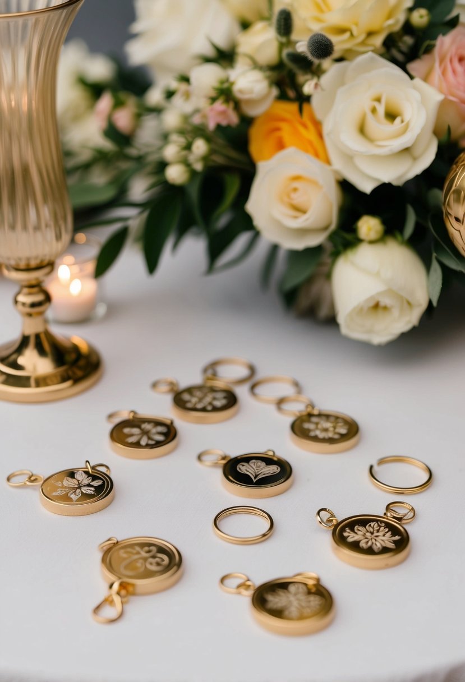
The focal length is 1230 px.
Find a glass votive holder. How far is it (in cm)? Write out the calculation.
Pixel: (76, 283)
Opposite edges: (71, 322), (83, 233)
Span in pixels = sqrt((83 - 71)^2 + (322 - 233)^2) = 90 px
Physical span: about 4.8 cm
Distance from the camera = focal length * physical span / span in pixels = 1230 * 4.8 / 90 = 65.6 cm
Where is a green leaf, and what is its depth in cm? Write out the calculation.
Pixel: (160, 226)
Opposite edges: (148, 271), (171, 192)
Span in pixels = sqrt((171 - 148)^2 + (271 - 192)^2) = 82 px
Physical span: about 4.2 cm
Distance from the camera = focal length * physical span / span in pixels = 1230 * 4.2 / 82 = 63.0 cm
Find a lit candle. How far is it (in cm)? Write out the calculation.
Pixel: (72, 296)
Opposite edges: (63, 258), (79, 321)
Span in pixels = sqrt((79 - 63)^2 + (321 - 258)^2) = 65 px
Physical span: about 3.4 cm
Distance from the camera = focal length * physical span / span in pixels = 1230 * 3.4 / 65 = 64.3 cm
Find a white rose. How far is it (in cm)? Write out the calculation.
Pixel: (377, 121)
Opposite edges: (341, 63), (410, 179)
Span in pixels = sqrt((410 - 341)^2 + (179 - 63)^2) = 135 px
Physical span: about 6.0 cm
Distance from the camera = focal length * physical span / span in pixels = 1230 * 6.0 / 135 = 54.7 cm
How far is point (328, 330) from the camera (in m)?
0.637
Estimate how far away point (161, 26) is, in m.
0.654
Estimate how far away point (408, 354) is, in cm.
60.8
